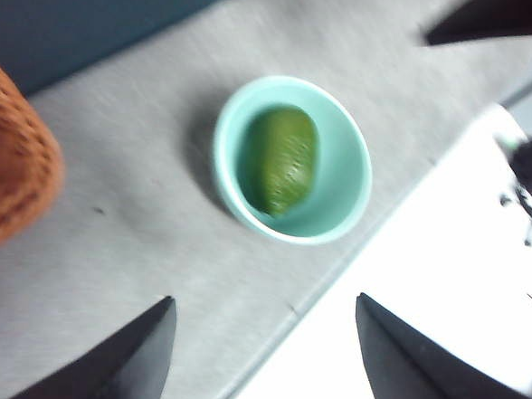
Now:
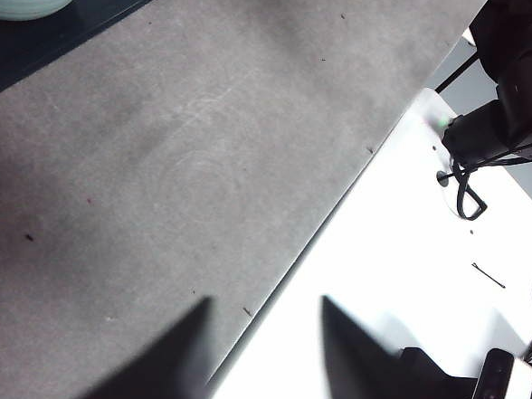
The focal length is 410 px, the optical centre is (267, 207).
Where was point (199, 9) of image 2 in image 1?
[278, 7]
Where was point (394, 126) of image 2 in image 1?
[460, 141]
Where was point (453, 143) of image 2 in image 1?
[520, 164]
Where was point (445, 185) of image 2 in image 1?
[508, 205]
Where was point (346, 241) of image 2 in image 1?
[397, 252]
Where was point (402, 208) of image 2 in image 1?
[459, 226]
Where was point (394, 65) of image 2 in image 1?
[466, 79]
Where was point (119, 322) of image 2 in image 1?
hidden
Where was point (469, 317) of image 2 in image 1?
[516, 347]
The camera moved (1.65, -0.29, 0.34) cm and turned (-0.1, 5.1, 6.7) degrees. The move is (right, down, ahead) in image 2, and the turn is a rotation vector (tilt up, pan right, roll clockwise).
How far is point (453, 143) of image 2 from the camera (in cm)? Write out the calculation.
Same point in image 1: (520, 164)
Lens distortion: small
Without the rotation = (520, 164) rotated by (0.1, -5.1, -6.7) degrees = (466, 140)
Parallax in x = 466 - 453 = 13 px
Pixels from centre = 466 - 267 = 199 px
Depth = (focal length * move right - pixels from centre * move ahead) / parallax = (410 * 1.65 - 199 * 0.34) / 13 = (676.5 - 67.66) / 13 = 608.84 / 13 = 46.8 cm
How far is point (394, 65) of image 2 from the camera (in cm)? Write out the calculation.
Same point in image 1: (466, 79)
Lens distortion: small
Without the rotation = (466, 79) rotated by (0.1, -5.1, -6.7) degrees = (407, 63)
Parallax in x = 407 - 394 = 13 px
Pixels from centre = 407 - 267 = 140 px
Depth = (focal length * move right - pixels from centre * move ahead) / parallax = (410 * 1.65 - 140 * 0.34) / 13 = (676.5 - 47.6) / 13 = 628.9 / 13 = 48.4 cm
